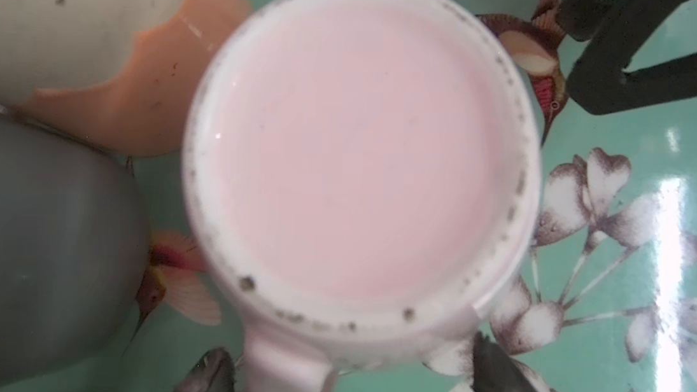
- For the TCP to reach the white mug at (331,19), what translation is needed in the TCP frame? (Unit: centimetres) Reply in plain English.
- 0.3 cm to the left, 7.0 cm up and 1.8 cm forward in the hand's frame.
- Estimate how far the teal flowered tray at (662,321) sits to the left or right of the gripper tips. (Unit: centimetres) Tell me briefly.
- It's 10.7 cm to the right.
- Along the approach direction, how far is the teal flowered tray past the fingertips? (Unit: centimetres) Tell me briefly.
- Roughly 4.1 cm.
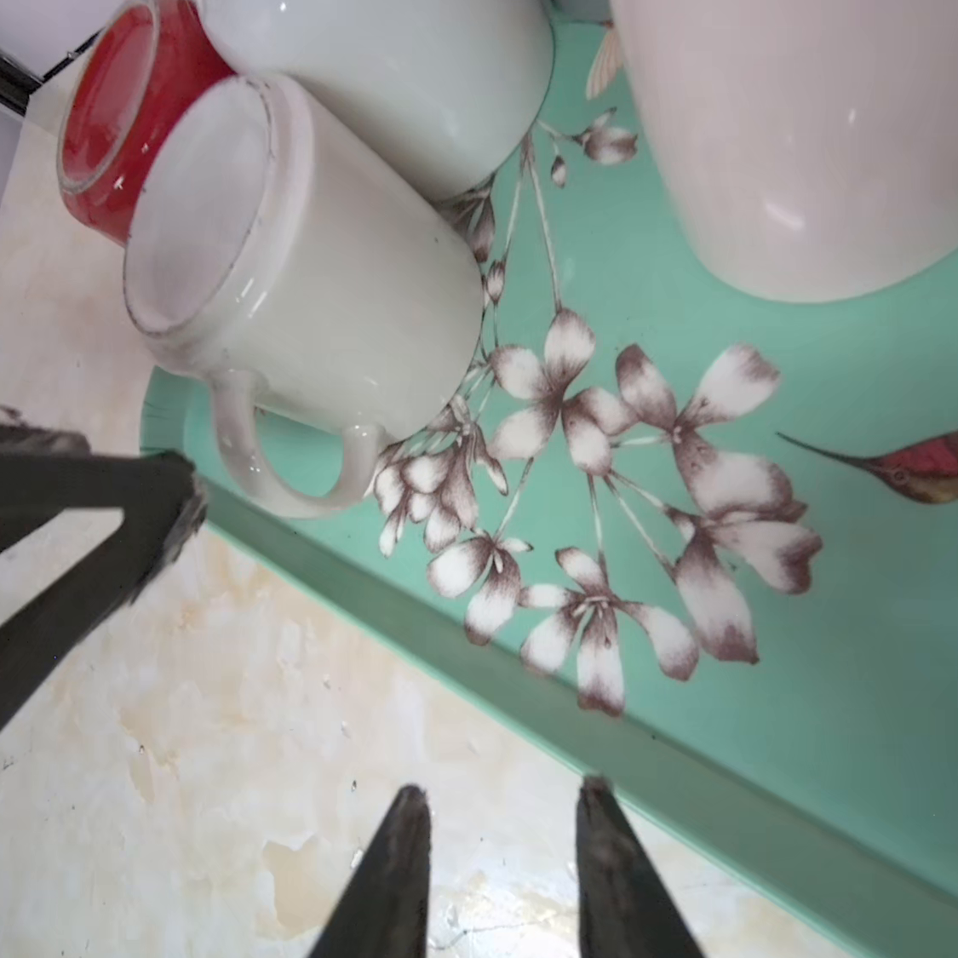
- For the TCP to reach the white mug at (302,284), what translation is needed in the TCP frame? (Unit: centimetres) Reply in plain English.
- 5.4 cm to the left, 6.6 cm up and 9.5 cm forward in the hand's frame.
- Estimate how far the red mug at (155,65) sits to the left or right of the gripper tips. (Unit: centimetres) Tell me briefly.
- It's 11.0 cm to the left.
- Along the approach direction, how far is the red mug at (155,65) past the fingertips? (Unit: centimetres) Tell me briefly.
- Roughly 15.3 cm.
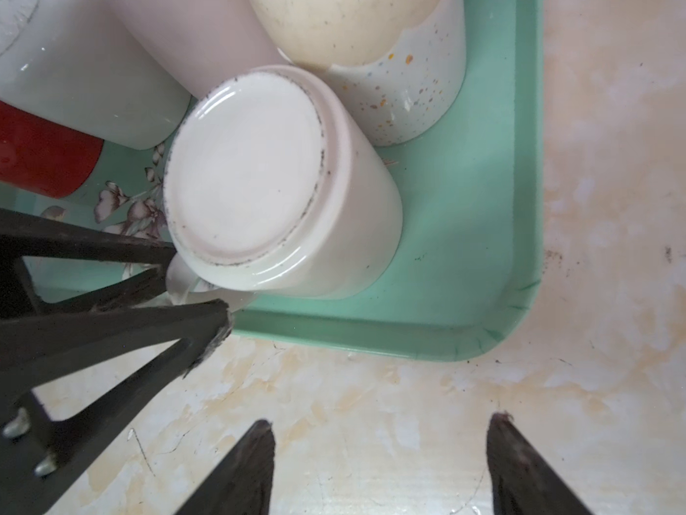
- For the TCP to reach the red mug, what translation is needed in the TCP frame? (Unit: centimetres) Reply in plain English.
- 26.4 cm to the left, 5.1 cm up and 17.8 cm forward in the hand's frame.
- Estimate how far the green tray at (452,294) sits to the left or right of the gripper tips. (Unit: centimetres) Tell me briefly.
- It's 3.7 cm to the right.
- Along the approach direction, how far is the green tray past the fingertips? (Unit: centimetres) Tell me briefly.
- Roughly 8.2 cm.
